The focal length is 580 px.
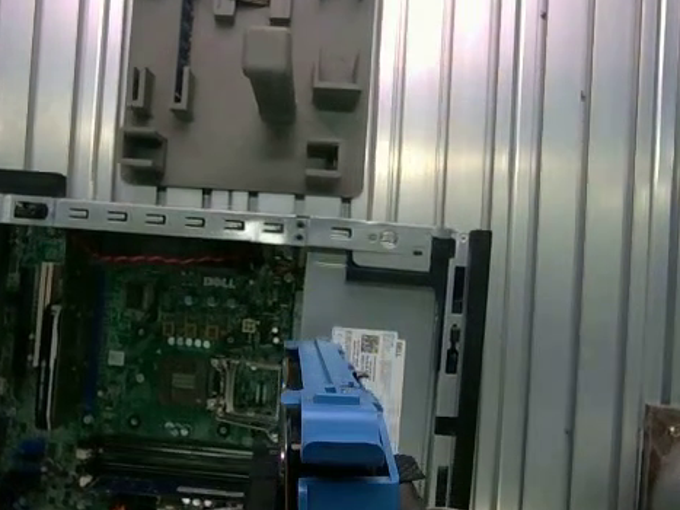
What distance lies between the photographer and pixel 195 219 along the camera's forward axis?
0.32m

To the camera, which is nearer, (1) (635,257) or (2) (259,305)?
(2) (259,305)

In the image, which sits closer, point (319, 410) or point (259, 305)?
point (319, 410)

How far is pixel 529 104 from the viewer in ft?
1.67

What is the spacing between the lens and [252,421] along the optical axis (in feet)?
1.53

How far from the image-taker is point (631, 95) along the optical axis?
20.26 inches

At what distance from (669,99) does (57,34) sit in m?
0.53

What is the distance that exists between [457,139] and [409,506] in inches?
16.38

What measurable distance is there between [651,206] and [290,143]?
1.024ft

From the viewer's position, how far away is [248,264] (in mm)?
473

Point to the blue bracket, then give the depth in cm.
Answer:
(332, 436), 12.3 cm

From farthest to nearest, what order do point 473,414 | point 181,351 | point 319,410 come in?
1. point 181,351
2. point 473,414
3. point 319,410

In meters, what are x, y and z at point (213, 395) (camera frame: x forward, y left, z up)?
(0.465, 0.104, -0.115)

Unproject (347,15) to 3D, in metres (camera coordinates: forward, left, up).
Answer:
(0.495, -0.006, 0.204)

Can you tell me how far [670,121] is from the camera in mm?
516

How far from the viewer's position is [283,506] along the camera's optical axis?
0.13 meters

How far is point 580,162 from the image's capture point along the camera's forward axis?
510mm

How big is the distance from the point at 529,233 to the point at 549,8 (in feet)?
0.64
